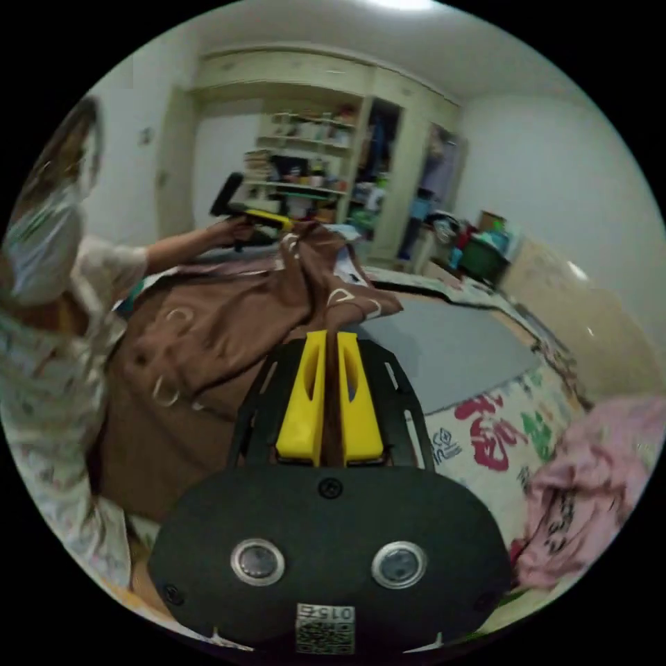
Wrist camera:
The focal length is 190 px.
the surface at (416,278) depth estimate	1.37 m
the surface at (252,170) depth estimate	2.20 m
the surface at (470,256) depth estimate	2.12 m
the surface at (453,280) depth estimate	2.05 m
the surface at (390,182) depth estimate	2.68 m
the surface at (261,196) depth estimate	2.59 m
